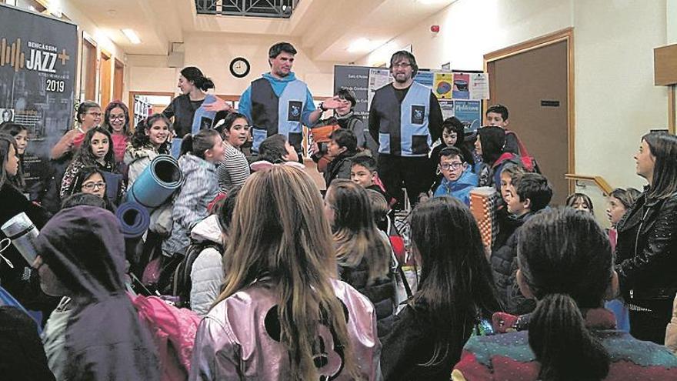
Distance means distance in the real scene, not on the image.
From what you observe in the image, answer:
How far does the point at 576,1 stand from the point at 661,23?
121 cm

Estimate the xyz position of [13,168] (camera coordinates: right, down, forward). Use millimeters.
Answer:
(-1627, -108, 3059)

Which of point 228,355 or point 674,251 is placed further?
point 674,251

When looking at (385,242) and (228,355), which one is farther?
(385,242)

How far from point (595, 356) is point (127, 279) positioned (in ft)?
5.27

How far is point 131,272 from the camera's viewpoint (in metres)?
3.18

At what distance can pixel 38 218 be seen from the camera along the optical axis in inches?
110

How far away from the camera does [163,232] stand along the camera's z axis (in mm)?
3387

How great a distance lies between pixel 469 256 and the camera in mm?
1884

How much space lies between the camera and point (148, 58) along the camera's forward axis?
527 inches

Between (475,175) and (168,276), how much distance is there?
2.69 meters

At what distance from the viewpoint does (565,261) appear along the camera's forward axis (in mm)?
1270

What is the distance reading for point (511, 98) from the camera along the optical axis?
8.15 meters

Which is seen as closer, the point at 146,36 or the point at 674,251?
the point at 674,251

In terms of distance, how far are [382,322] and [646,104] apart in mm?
3893

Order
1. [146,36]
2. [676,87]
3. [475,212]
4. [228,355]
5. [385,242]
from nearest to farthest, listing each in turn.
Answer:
1. [228,355]
2. [385,242]
3. [475,212]
4. [676,87]
5. [146,36]

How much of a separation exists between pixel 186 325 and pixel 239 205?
487mm

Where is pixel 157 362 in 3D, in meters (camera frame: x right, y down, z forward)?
(-0.47, 0.44, 1.58)

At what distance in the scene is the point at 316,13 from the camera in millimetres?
11344

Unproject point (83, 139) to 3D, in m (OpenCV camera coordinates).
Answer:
(-1.71, -0.34, 4.09)

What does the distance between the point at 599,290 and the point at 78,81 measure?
8641 mm

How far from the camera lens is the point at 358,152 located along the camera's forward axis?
480 cm

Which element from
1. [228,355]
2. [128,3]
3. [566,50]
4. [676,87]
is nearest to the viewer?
[228,355]
